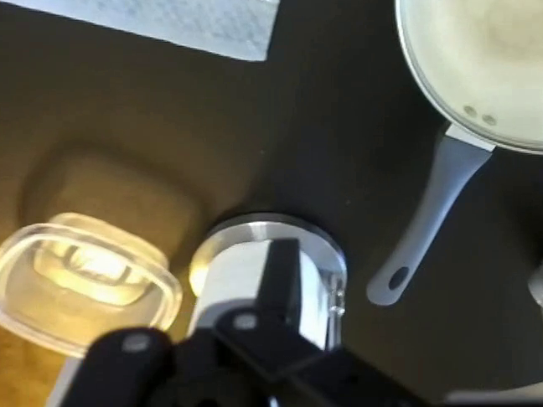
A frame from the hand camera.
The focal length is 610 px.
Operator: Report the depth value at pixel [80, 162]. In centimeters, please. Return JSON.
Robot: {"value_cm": 58.7}
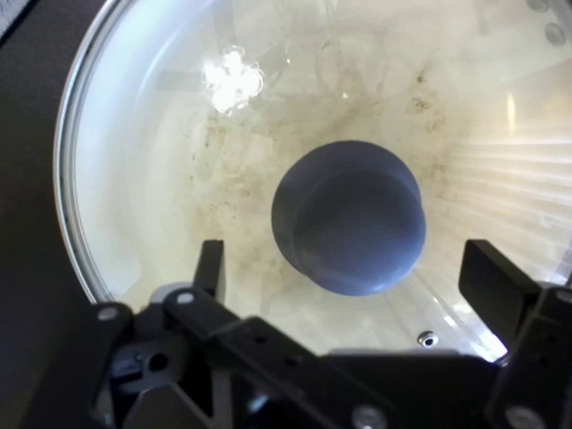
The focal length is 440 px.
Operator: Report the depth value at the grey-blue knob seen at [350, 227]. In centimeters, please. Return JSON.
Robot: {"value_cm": 17.0}
